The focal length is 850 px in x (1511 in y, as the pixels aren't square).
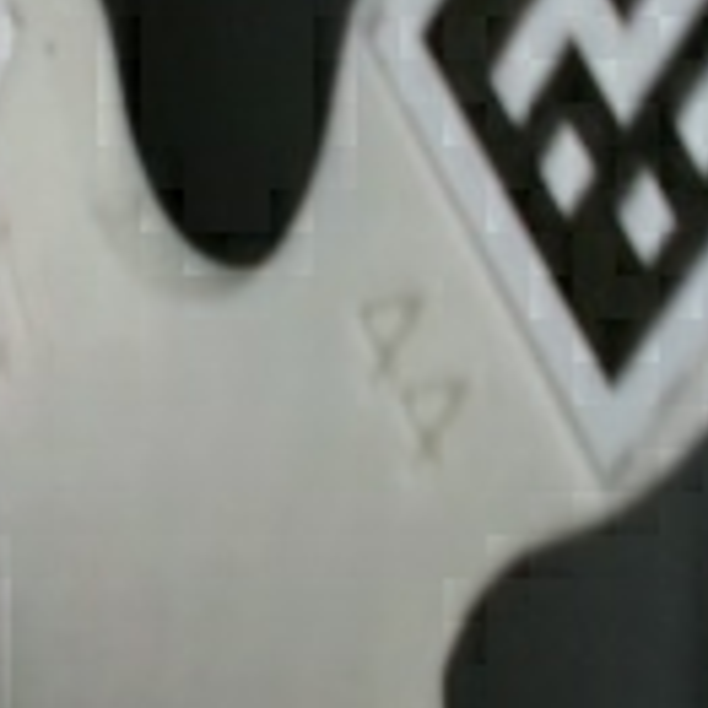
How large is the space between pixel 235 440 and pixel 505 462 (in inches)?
0.92

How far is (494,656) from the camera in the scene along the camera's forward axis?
0.387 feet

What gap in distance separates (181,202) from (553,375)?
65mm

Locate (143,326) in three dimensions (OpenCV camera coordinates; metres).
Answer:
(-0.019, -0.001, 0.076)

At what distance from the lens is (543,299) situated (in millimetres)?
65

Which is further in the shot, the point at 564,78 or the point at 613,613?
the point at 613,613

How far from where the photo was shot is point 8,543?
0.238ft

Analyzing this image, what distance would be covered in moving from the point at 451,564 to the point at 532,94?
22 mm

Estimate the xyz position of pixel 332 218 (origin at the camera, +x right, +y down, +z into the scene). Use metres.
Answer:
(-0.002, -0.006, 0.069)

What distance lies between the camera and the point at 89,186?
7.5 cm

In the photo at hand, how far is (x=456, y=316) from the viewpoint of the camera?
0.067 meters

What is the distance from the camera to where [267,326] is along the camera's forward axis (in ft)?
0.238

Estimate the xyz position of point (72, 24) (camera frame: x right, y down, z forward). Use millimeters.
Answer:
(-25, -17, 75)

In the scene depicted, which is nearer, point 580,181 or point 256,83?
point 580,181

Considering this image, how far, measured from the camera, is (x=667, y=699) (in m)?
0.121

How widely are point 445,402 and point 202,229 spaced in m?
0.057

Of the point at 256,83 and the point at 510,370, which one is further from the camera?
the point at 256,83

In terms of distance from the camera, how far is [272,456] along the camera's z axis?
0.243 feet

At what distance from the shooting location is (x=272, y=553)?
0.246 feet
